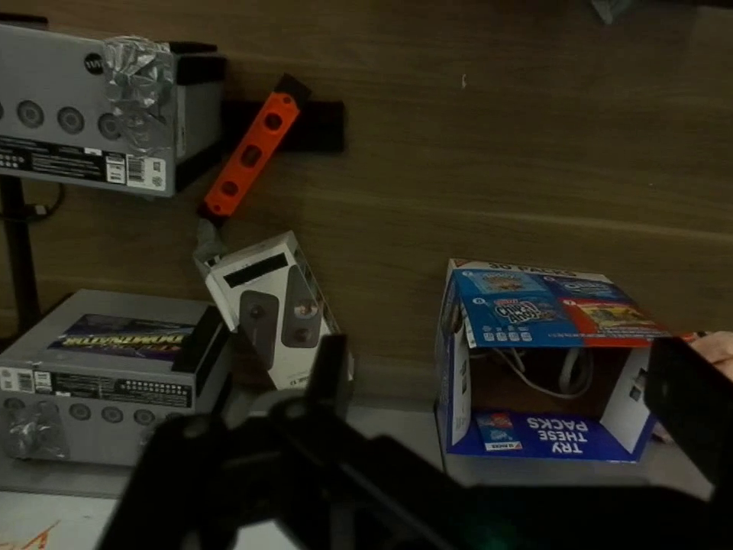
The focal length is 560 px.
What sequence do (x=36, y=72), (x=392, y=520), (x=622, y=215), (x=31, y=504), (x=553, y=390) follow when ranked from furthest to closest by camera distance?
(x=553, y=390) → (x=622, y=215) → (x=31, y=504) → (x=36, y=72) → (x=392, y=520)

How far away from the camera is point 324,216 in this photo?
0.803 metres

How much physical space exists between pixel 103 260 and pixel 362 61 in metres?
0.472

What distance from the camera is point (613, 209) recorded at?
0.780 meters

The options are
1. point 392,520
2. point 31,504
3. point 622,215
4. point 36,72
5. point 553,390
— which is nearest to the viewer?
point 392,520

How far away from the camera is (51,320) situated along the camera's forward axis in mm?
760

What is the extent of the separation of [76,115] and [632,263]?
2.392 ft

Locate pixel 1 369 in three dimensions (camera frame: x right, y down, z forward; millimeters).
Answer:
(-420, 109, 668)

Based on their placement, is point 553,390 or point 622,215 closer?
point 622,215

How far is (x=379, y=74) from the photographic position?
0.727 m

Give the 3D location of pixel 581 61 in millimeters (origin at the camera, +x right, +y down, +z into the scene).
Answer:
(277, -276, 711)

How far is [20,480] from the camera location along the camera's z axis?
72.8 cm

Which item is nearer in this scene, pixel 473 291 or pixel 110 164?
pixel 110 164

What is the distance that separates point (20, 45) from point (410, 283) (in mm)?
539

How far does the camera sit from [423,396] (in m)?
0.909

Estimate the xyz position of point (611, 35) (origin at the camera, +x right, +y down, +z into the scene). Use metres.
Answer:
(0.312, -0.304, 0.699)

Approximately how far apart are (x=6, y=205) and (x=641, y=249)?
90.0 centimetres

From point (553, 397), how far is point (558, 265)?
217 millimetres

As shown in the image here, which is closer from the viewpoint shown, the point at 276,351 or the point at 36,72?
the point at 36,72

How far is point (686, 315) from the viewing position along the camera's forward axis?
839 mm

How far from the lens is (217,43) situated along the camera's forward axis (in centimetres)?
71.8

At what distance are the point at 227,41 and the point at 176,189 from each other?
243mm

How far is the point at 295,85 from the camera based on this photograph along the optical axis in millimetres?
705
